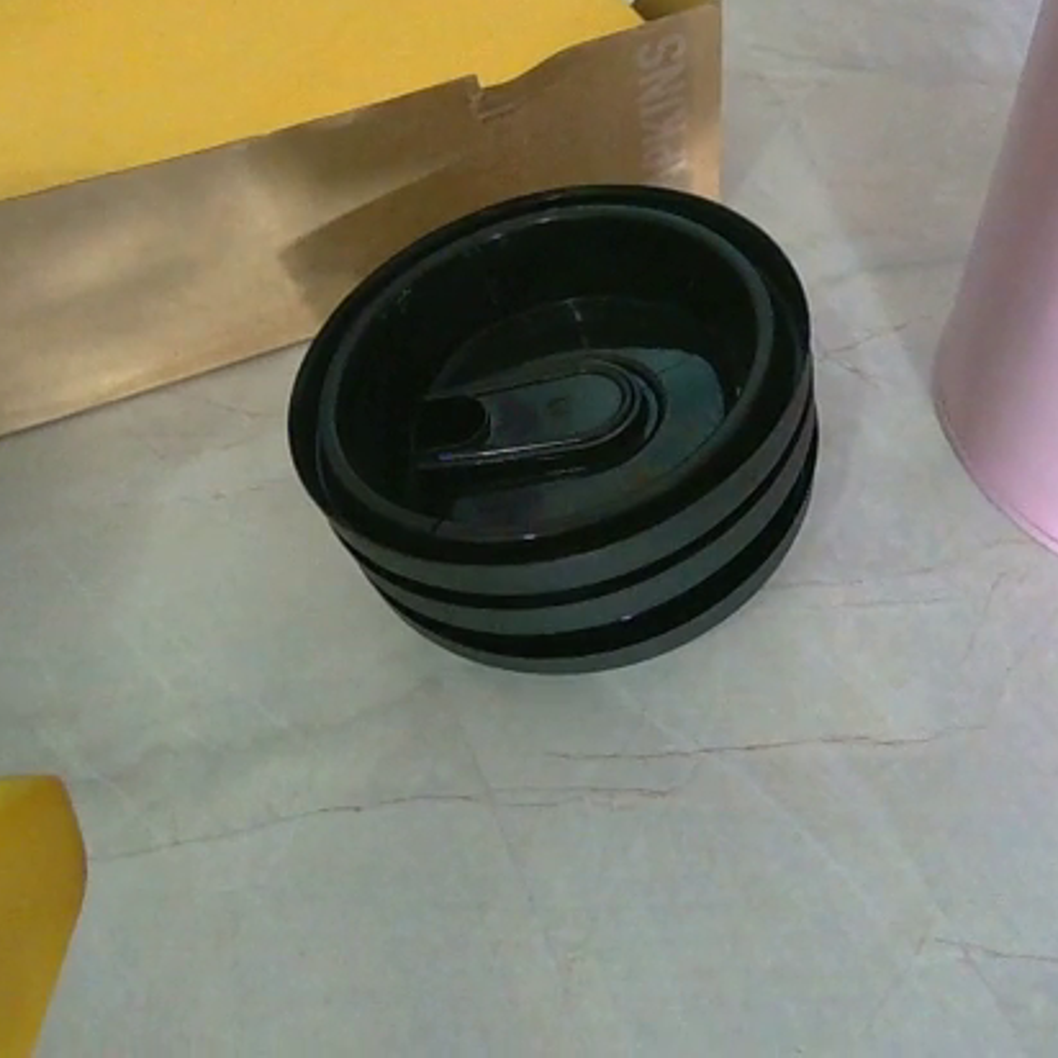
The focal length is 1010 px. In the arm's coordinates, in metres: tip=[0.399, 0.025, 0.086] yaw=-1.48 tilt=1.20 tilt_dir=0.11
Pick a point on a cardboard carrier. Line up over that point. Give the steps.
Cardboard carrier: at (14, 314)
Where the gripper would land: (605, 1021)
Offset right in the image ≈ -0.118 m
Offset up in the image ≈ 0.124 m
Image right, in the arm's axes = (cos(yaw), sin(yaw)) = (cos(-1.48), sin(-1.48)) = (0.091, -0.996)
Image up, in the arm's axes = (-sin(yaw), cos(yaw)) = (0.996, 0.091)
Move = offset right × image right + offset up × image up = -0.118 × (0.091, -0.996) + 0.124 × (0.996, 0.091) = (0.113, 0.129) m
Target = tip + move = (0.399, 0.025) + (0.113, 0.129) = (0.512, 0.154) m
Distance to move = √(0.113² + 0.129²) = 0.171 m
Lined up already (within 0.02 m)? 0.171 ≥ 0.02, so no
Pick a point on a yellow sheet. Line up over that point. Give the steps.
Yellow sheet: at (98, 3)
Where the gripper would land: (605, 1021)
Offset right in the image ≈ -0.135 m
Offset up in the image ≈ 0.249 m
Image right, in the arm's axes = (cos(yaw), sin(yaw)) = (cos(-1.48), sin(-1.48)) = (0.091, -0.996)
Image up, in the arm's axes = (-sin(yaw), cos(yaw)) = (0.996, 0.091)
Move = offset right × image right + offset up × image up = -0.135 × (0.091, -0.996) + 0.249 × (0.996, 0.091) = (0.236, 0.157) m
Target = tip + move = (0.399, 0.025) + (0.236, 0.157) = (0.635, 0.182) m
Distance to move = √(0.236² + 0.157²) = 0.283 m
Lined up already (within 0.02 m)? 0.283 ≥ 0.02, so no
